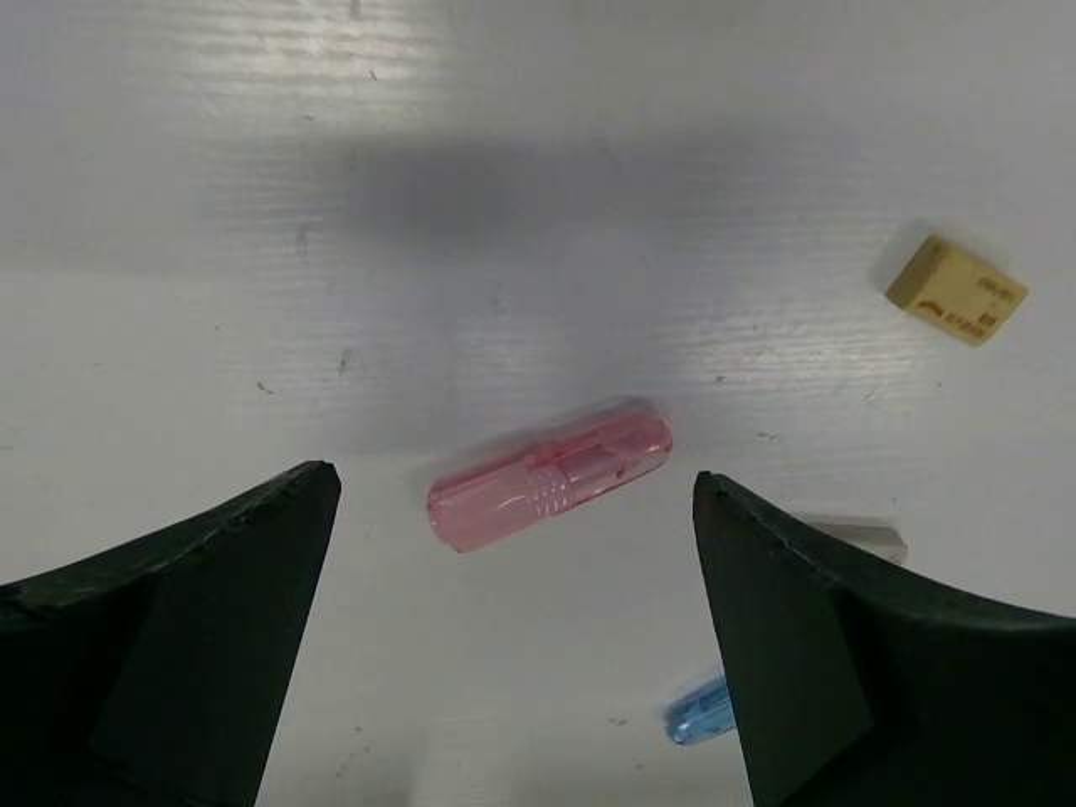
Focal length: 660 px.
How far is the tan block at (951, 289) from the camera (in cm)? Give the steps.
Actual span ≈ 3.5 cm
Opposite edges: (909, 263), (1003, 322)
Span in pixels = √((1003 - 909)² + (322 - 263)²) = 111 px
Depth = focal length × actual span / span in pixels = 660 × 3.5 / 111 = 20.8 cm
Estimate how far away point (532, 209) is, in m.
0.18
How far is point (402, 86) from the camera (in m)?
0.17
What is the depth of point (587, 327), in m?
0.20
